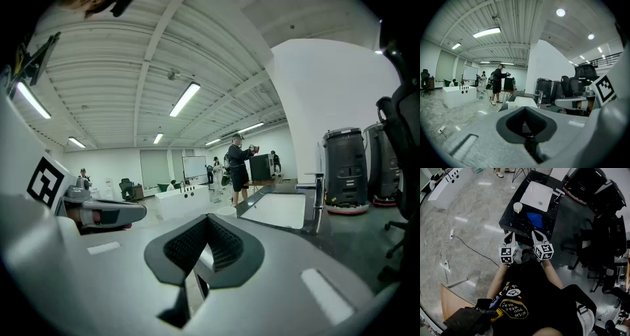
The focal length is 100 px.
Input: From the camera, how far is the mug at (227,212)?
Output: 0.39 metres
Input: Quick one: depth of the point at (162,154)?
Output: 5.34 metres
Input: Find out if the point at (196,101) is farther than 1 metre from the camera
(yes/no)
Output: yes
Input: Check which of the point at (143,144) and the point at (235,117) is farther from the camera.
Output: the point at (143,144)
